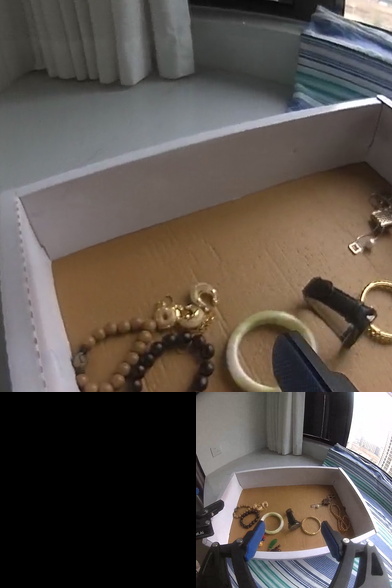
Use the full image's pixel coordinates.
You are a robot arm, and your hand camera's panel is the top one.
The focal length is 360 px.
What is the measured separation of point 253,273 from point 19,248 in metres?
0.219

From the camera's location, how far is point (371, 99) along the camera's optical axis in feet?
1.412

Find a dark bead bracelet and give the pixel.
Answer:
[170, 378]

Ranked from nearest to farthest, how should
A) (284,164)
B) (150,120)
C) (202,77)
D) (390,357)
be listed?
(390,357) → (284,164) → (150,120) → (202,77)

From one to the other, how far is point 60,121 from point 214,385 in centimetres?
49.9

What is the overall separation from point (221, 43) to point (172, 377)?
0.610m

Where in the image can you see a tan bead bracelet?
(107, 357)

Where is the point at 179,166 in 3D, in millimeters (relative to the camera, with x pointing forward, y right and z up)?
(352, -16, 29)

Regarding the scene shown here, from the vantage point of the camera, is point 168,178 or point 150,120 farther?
point 150,120

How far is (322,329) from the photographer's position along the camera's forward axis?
11.75 inches

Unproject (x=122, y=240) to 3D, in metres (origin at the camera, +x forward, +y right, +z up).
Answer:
(0.372, -0.077, -0.047)

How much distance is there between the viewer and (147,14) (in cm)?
62.0

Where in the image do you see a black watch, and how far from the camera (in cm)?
[337,305], 27.3 cm

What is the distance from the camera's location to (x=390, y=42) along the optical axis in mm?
557

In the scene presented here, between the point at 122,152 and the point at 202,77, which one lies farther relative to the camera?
the point at 202,77

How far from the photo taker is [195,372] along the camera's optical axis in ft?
0.883

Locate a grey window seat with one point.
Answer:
[65,119]

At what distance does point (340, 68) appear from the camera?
576 millimetres

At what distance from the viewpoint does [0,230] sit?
10.05 inches

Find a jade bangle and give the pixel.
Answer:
(240,357)

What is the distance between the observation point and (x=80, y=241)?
354 millimetres

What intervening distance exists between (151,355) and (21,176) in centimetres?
33.3

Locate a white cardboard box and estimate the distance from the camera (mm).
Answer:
(31,311), 199 mm
